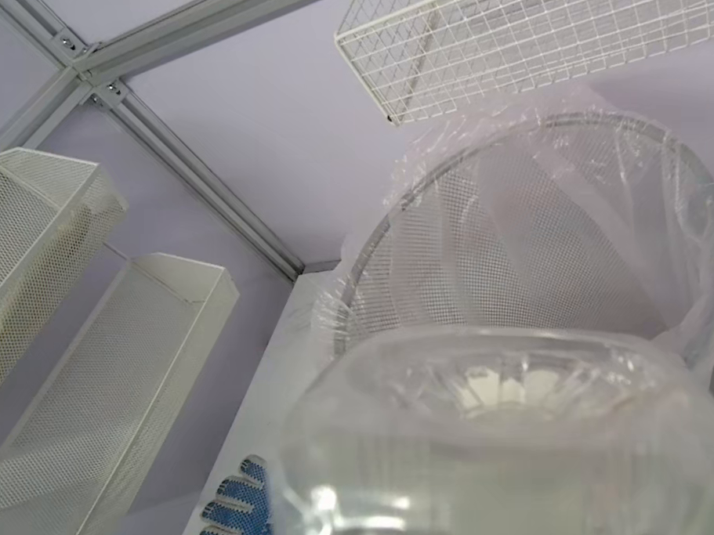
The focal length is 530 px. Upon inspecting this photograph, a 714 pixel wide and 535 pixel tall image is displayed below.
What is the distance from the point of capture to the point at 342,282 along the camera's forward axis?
40.3cm

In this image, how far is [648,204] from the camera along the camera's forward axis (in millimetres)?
343

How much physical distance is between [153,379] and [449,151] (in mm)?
539

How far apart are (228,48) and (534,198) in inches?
17.03

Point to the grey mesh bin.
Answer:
(535, 240)

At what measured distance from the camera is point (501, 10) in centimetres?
47.8

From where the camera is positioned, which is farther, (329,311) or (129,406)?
(129,406)

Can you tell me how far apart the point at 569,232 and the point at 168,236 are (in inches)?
24.06

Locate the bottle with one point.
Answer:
[510,484]

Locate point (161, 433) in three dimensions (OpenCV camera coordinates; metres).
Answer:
(-0.208, 0.177, 0.670)

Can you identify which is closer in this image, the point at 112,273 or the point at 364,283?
the point at 364,283

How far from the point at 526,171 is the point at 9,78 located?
2.054ft

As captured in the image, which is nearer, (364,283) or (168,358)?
(364,283)

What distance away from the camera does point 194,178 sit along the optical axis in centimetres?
88.1

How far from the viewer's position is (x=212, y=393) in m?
0.878

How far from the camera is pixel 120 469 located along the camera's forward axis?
0.614 m

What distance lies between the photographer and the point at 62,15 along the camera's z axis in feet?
2.462

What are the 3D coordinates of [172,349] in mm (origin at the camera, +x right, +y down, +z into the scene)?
(-232, 106, 798)

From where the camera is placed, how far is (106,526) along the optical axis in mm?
617
